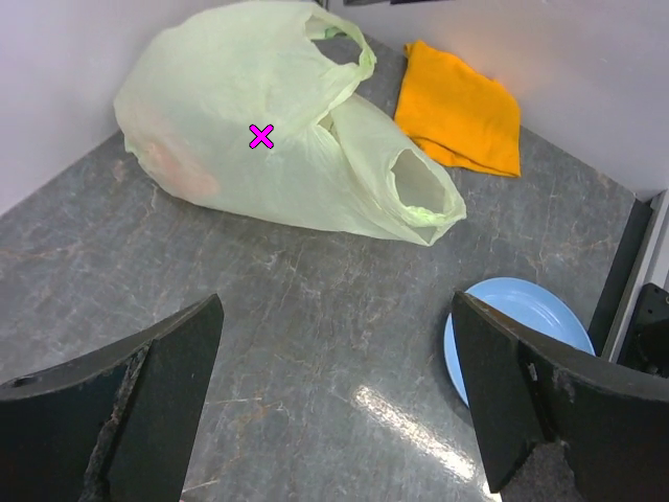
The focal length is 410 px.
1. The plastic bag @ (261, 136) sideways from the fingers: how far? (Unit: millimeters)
Left: 78 mm.
